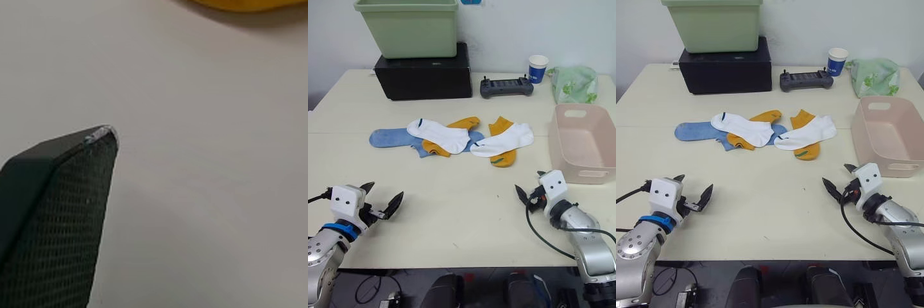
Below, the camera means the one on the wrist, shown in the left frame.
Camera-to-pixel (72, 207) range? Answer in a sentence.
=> It's about 8.3 cm away.
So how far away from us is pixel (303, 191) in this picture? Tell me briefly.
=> Depth: 12.6 cm.
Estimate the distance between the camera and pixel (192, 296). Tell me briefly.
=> About 10.9 cm from the camera.
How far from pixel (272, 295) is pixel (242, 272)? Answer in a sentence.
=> It's about 0.8 cm.
